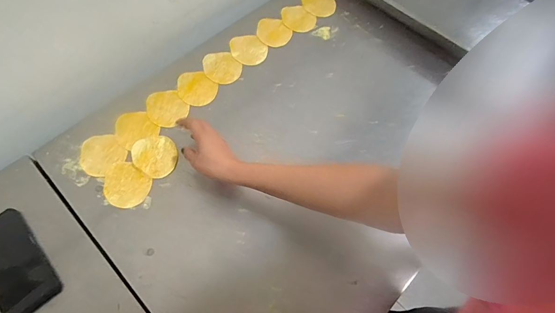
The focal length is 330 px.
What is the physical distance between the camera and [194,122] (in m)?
0.523

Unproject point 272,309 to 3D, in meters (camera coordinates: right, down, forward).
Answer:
(-0.008, 0.225, 0.484)

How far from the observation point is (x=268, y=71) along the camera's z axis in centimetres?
67.7

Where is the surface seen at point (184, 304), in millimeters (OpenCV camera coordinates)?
(-134, 213, 475)

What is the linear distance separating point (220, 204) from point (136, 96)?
0.948ft

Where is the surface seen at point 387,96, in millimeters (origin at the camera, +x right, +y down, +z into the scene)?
(223, -121, 665)

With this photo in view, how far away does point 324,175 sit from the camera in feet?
1.356

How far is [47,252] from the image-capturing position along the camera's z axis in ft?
1.674

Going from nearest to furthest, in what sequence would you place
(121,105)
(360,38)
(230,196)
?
1. (230,196)
2. (121,105)
3. (360,38)

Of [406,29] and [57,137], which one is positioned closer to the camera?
[57,137]

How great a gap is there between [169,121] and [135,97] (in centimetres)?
10.0

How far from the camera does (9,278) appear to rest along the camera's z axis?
487mm

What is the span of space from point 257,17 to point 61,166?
0.521m

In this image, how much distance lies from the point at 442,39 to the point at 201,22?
502mm

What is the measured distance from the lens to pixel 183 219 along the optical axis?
543 millimetres

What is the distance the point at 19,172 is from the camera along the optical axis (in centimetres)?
56.8

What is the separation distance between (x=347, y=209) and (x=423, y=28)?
498 millimetres

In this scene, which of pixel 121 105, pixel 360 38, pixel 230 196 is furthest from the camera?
pixel 360 38

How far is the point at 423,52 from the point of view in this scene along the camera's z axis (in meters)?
0.708

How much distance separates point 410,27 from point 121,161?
2.173ft

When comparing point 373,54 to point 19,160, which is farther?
point 373,54

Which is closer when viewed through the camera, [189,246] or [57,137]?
[189,246]

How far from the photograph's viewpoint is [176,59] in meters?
0.701
